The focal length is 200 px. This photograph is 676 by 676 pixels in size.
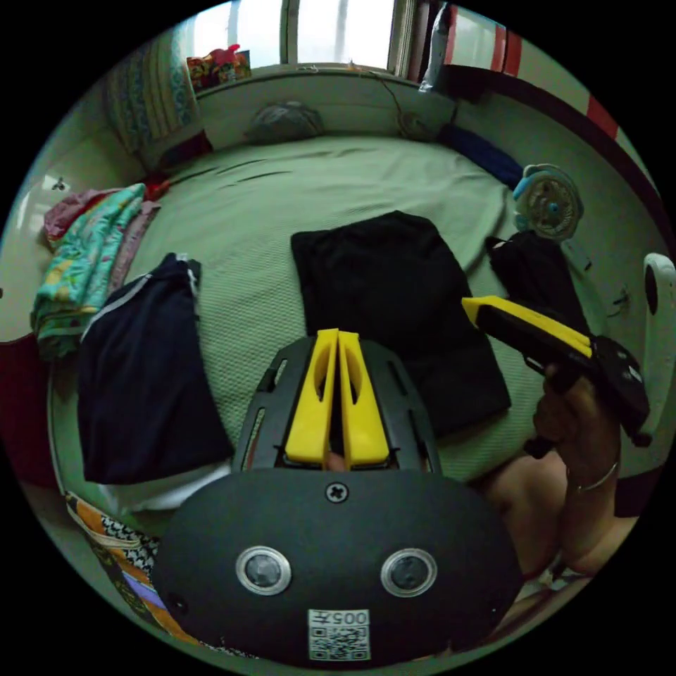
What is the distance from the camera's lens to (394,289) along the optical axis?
1.122 feet

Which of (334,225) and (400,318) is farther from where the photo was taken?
(334,225)

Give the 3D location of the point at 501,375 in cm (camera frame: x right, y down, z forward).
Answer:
(30.7, 6.0, 30.4)

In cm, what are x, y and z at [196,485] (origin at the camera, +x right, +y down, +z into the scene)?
(-21.6, 21.1, 20.1)

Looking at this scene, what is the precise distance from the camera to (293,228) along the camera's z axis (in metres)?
0.41

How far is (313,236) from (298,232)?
45mm

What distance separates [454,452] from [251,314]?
0.42m

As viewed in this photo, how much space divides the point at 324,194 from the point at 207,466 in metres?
0.69

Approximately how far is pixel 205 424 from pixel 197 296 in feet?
0.85

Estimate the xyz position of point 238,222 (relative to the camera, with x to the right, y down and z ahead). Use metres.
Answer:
(-0.274, -0.323, 0.428)

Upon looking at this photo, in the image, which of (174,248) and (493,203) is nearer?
(174,248)

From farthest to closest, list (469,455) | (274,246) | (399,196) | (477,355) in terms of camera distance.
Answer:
(399,196), (274,246), (477,355), (469,455)

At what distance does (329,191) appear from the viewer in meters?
0.49

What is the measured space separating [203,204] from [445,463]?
3.206ft

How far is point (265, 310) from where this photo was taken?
1.078 feet

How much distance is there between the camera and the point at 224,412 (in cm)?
27.2

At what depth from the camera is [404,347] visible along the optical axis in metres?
0.31

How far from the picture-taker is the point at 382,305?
330 millimetres

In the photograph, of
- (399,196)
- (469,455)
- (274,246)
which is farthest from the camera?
(399,196)

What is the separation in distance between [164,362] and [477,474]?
0.55 m

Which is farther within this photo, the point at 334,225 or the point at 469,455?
the point at 334,225

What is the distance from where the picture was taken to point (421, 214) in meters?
0.47

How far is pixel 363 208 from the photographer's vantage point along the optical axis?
1.507 feet
